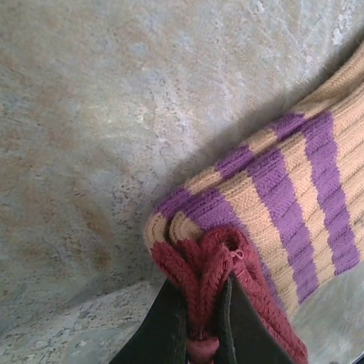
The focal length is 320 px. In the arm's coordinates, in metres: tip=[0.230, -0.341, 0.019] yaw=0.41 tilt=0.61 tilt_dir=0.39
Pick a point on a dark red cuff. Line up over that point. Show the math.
Dark red cuff: pixel (209, 270)
Spot straight below the gripper: (180, 258)
Gap right in the image ≈ -0.004 m
Gap up in the image ≈ 0.015 m (measured in the arm's xy plane; from this camera angle, the point appears below the landing spot)
Image right, in the arm's axes = (cos(yaw), sin(yaw)) = (cos(0.41), sin(0.41)) = (0.917, 0.399)
Image up, in the arm's axes = (-sin(yaw), cos(yaw)) = (-0.399, 0.917)
Move = gap right × image right + gap up × image up = -0.004 × (0.917, 0.399) + 0.015 × (-0.399, 0.917) = (-0.010, 0.012) m
New position = tip + move = (0.230, -0.341) + (-0.010, 0.012) = (0.220, -0.329) m
Length of the move = √((-0.010)² + 0.012²) = 0.016 m
Lined up to begin with (within 0.02 m)? 0.016 < 0.02, so yes
